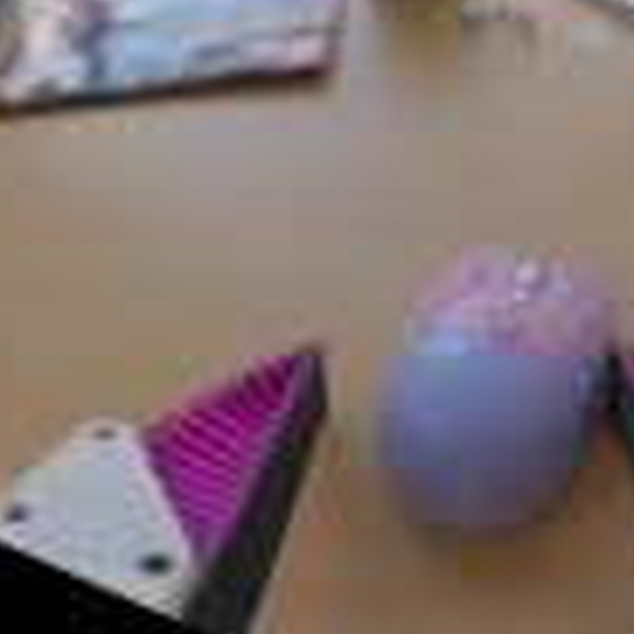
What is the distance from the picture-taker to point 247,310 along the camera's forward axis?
472 millimetres

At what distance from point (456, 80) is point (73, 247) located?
1.371ft

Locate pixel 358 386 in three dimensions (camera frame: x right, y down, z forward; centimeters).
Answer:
(2.7, 4.9, 42.2)

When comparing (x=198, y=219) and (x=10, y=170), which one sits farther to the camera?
(x=10, y=170)

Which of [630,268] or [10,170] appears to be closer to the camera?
[630,268]

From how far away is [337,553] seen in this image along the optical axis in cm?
36.2

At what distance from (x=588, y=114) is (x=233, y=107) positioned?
1.195 ft

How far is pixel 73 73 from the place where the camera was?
0.684 metres

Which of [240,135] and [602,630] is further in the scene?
[240,135]

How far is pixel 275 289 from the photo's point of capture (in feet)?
1.568

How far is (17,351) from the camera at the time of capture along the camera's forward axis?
48.3 cm

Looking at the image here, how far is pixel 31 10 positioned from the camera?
33.62 inches

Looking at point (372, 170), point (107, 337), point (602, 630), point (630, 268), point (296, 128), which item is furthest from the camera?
point (296, 128)

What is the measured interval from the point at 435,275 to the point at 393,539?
0.204 metres

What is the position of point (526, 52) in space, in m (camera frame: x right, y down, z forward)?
(0.223, -0.282, 0.585)

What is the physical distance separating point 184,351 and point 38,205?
0.255m

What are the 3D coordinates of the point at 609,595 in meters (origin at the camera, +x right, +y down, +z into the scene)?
(0.156, 0.182, 0.310)

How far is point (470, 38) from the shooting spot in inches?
24.11

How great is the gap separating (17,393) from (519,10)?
26.75 inches

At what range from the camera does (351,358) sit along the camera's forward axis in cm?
43.4

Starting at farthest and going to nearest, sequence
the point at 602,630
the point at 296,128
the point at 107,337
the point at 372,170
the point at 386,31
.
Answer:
the point at 386,31 > the point at 296,128 > the point at 372,170 > the point at 107,337 > the point at 602,630

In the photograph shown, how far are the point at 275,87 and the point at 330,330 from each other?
1.011 feet

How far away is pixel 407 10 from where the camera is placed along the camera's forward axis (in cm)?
66.2
